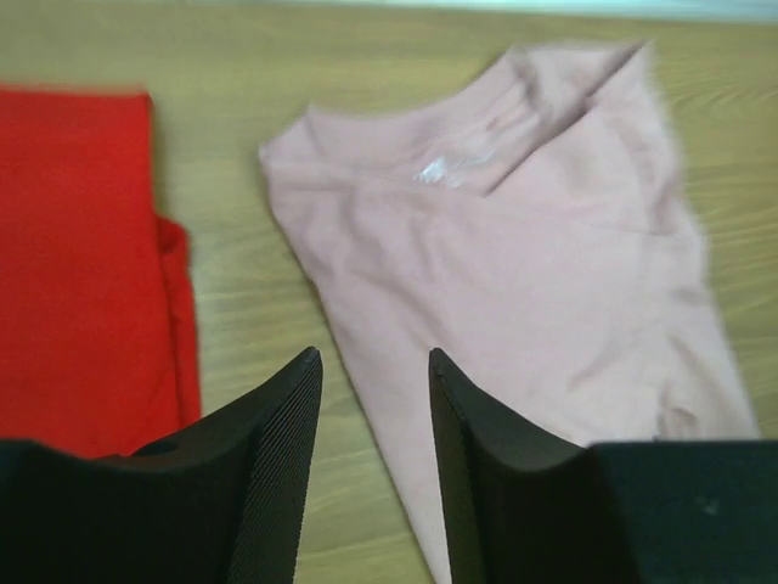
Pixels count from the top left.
Q1. If you stood in front of the camera looking at it, would the pink fabric located at column 506, row 224 be on your left?
A1. yes

Q2. If the robot grabbed at the view's centre and missed the pink fabric located at column 506, row 224, which way should the next attempt move, left or right?
A2. right

